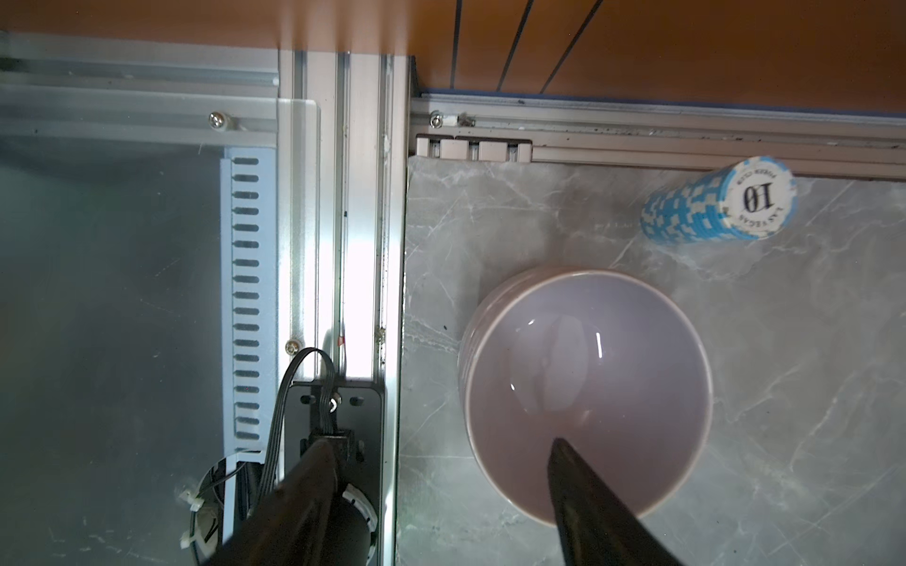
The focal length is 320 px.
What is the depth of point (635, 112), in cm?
26.0
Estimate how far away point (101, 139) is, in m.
0.215
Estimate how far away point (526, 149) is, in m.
0.237
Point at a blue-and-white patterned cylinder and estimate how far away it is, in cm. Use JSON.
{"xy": [737, 203], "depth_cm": 16.0}
